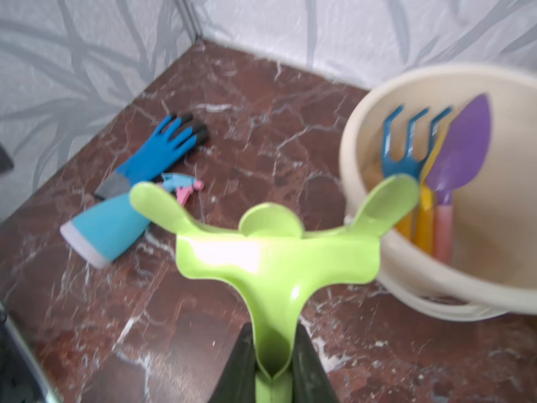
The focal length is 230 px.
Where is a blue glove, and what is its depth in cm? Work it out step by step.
Pixel: (168, 144)
Opposite edges: (96, 195), (197, 120)
Span in pixels = √((197 − 96)² + (195 − 120)²) = 126 px
Physical span ≈ 24.2 cm
Distance from the camera = focal length × physical span / span in pixels = 230 × 24.2 / 126 = 44.2 cm
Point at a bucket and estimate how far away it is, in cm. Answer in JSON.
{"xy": [526, 263], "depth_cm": 19.8}
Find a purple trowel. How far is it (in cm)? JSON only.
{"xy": [459, 161], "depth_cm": 25.6}
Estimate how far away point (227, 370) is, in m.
0.07
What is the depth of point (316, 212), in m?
0.38
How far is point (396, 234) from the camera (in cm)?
16.8
